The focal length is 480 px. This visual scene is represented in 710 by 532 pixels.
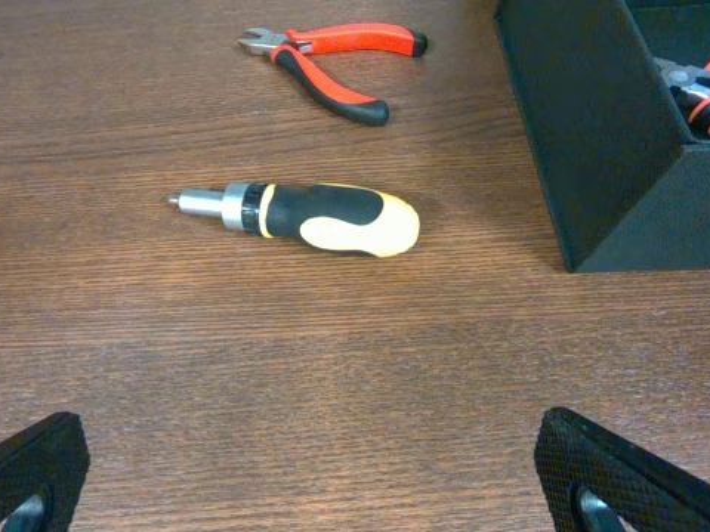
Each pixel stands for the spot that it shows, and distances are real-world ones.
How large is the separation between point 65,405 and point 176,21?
0.248m

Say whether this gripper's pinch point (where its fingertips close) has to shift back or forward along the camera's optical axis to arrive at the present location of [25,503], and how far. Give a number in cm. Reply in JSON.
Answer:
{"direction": "back", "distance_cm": 2.1}

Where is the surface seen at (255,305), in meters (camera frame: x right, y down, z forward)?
(-0.044, 0.017, 0.210)

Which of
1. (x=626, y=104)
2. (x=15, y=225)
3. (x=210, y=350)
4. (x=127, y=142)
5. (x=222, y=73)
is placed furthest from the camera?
(x=222, y=73)

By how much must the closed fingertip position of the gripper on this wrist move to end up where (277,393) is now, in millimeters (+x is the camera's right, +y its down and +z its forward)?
(-23, 18, 97)

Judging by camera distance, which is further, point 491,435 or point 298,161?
point 298,161

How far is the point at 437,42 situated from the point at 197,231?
0.607 ft

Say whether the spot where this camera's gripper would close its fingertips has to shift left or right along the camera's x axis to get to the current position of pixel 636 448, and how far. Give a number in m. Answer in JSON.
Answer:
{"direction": "right", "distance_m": 0.052}

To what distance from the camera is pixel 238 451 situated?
7.13 inches

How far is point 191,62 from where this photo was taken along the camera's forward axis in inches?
11.24

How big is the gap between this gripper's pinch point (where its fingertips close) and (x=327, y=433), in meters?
0.095

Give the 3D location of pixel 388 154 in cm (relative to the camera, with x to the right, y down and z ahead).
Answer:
(1.7, -5.8, 25.1)

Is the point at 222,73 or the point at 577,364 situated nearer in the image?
the point at 577,364

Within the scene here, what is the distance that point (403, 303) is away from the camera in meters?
0.212

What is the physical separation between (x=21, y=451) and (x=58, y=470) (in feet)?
0.041

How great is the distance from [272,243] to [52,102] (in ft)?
0.559

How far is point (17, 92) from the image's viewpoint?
0.898 feet

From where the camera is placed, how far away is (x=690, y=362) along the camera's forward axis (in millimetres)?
201

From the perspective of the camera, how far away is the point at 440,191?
0.789 feet

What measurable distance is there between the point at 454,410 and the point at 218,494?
9.5cm

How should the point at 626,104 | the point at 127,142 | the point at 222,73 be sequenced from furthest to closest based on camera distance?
the point at 222,73
the point at 127,142
the point at 626,104

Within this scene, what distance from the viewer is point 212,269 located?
21.8cm

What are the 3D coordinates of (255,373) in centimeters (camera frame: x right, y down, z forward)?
(-4.1, 4.4, 19.6)

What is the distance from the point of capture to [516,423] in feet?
0.619

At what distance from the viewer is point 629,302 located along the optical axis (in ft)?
0.700

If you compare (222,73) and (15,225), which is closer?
(15,225)

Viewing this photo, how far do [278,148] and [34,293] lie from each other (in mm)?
138
